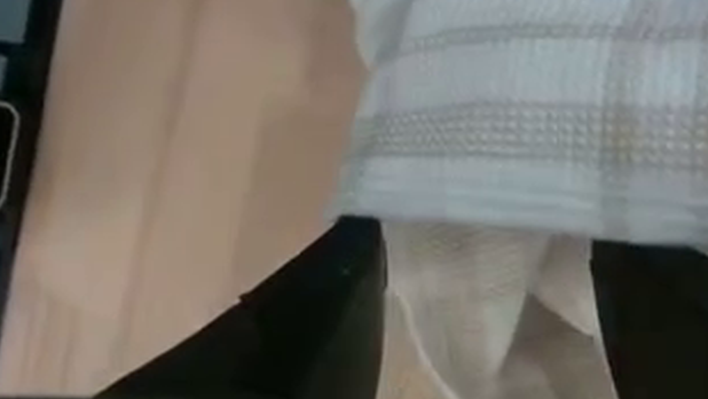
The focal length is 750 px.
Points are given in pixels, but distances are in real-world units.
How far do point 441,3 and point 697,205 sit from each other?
0.179ft

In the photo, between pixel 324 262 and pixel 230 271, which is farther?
pixel 230 271

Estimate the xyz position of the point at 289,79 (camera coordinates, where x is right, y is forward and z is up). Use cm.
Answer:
(-2.0, 23.7, 3.8)

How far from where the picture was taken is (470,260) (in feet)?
0.460

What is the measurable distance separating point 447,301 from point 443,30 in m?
0.053

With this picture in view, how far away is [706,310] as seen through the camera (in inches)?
2.84

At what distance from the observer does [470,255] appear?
14.0 centimetres

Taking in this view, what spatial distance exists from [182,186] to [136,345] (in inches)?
2.35

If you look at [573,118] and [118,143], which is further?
[118,143]

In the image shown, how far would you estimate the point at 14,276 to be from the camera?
1.042 ft

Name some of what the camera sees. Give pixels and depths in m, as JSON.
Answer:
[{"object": "white towel", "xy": [482, 340], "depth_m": 0.148}]

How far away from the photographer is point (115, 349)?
285mm

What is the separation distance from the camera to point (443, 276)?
0.467 ft

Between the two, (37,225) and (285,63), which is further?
(37,225)

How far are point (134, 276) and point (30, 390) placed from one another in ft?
0.244

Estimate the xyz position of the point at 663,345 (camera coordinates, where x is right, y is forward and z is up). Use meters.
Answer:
(0.034, 0.081, -0.016)

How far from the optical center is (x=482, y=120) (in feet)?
0.356

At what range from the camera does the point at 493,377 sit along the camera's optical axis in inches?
6.05
